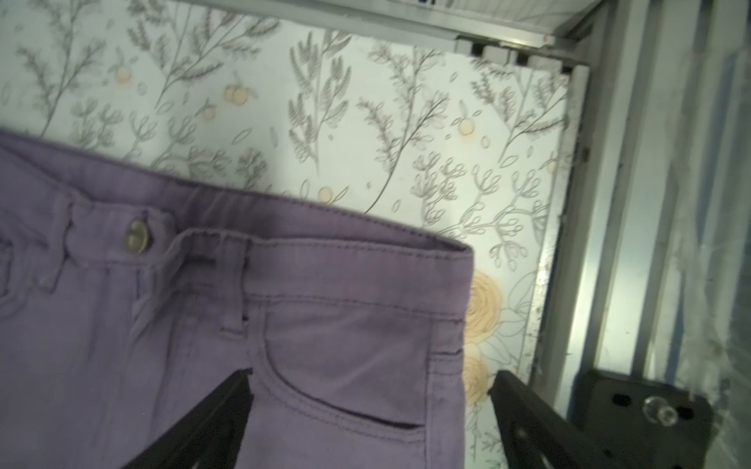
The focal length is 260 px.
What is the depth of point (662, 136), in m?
0.153
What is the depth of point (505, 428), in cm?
8.7
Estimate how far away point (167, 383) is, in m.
0.150
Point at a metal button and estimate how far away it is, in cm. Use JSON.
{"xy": [137, 236], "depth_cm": 14.5}
